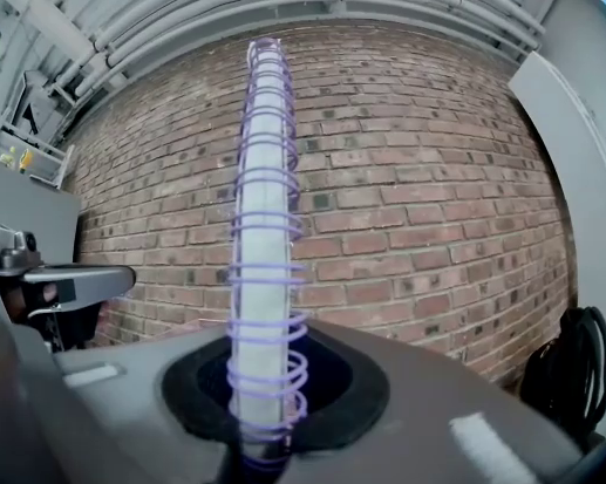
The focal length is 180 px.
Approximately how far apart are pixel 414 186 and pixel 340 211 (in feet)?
0.752

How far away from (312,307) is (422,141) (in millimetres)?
596

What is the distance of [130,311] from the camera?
43.4 centimetres

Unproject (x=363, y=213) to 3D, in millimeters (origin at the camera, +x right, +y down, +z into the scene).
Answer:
(157, -70, 447)

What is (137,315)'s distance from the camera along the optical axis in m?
0.432

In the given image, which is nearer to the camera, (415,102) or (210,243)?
(210,243)

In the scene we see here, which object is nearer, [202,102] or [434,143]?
[434,143]

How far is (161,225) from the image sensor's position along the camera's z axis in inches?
18.38

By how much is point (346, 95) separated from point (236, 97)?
0.413 metres

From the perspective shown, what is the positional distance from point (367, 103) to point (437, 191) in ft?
1.193

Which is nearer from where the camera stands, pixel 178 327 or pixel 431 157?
pixel 178 327

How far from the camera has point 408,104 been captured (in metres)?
0.491

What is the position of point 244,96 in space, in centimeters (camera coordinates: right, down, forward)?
(-20.6, -55.0, 52.0)

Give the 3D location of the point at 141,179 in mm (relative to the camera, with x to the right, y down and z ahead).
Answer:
(-628, -238, 497)

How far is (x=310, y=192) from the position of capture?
0.461m

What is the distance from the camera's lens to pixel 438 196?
44.6cm

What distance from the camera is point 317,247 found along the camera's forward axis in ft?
1.447

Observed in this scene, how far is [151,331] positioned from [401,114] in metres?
1.099

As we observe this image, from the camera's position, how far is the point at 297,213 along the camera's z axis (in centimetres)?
45.5

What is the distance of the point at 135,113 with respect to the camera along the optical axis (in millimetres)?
566

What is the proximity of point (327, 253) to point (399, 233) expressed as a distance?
0.193 metres

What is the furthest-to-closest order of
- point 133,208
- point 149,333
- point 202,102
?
point 202,102 > point 133,208 > point 149,333

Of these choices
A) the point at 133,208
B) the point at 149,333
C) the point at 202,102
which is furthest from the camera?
the point at 202,102
